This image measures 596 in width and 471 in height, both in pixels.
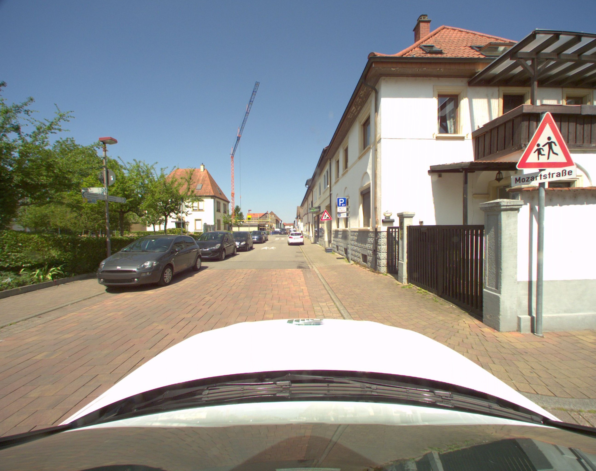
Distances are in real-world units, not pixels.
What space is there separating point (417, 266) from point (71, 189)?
10.5 m

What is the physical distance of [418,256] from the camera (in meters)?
5.54

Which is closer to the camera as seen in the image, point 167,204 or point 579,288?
point 579,288

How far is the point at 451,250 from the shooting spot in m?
4.37

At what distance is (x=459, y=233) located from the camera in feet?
13.6

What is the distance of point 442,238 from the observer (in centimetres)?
465

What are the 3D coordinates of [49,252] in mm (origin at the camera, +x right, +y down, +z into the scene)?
(-7253, 508, 6396)

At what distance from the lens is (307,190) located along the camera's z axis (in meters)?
32.2

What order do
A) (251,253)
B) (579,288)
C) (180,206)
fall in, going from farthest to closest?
(251,253), (180,206), (579,288)

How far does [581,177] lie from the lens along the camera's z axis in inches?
245

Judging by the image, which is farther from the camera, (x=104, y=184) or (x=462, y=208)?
(x=104, y=184)

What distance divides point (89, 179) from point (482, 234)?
43.2 feet

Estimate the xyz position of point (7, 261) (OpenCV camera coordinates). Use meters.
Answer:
(-7.96, 0.74, 6.01)

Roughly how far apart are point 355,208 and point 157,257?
7959 millimetres

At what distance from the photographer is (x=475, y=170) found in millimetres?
6121

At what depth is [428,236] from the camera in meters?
5.06

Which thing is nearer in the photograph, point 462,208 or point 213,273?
point 462,208

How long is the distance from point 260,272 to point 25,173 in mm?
7189

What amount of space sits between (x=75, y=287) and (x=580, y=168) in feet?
47.6

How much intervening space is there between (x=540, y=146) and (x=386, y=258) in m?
4.86

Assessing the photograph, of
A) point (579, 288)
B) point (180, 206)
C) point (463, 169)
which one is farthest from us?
point (180, 206)

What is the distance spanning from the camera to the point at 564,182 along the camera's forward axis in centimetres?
636

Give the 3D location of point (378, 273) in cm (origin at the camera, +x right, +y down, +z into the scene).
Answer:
(254, 130, 745)
